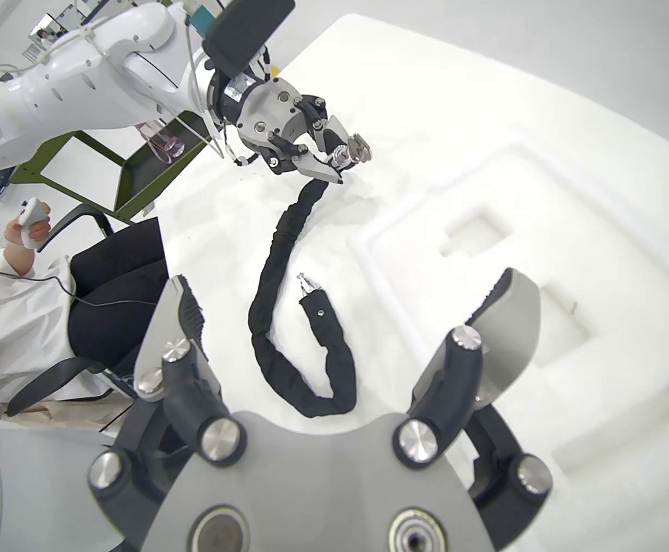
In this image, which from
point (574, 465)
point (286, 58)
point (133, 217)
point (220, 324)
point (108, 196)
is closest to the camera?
point (574, 465)

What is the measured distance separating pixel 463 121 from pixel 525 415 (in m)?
0.318

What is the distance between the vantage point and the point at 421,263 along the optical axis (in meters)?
0.246

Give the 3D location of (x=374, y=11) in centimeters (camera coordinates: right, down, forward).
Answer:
(25.8, -171.6, 151.4)

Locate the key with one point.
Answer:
[362,146]

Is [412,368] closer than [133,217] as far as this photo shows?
Yes

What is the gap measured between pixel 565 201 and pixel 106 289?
2.877 ft

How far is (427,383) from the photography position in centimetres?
7.8

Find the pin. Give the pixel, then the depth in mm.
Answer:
(305,282), 328 mm

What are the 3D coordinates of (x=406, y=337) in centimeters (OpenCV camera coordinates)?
(6.1, 5.4, 22.9)

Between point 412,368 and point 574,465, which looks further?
point 412,368

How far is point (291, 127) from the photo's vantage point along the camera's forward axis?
0.257 meters

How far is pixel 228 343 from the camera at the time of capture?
36.8 cm

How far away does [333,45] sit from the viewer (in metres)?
0.470

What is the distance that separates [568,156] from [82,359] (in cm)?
88.6

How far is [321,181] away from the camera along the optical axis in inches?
14.37

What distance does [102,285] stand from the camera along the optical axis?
0.641 meters

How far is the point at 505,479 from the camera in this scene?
6.6cm

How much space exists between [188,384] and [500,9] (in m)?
1.885
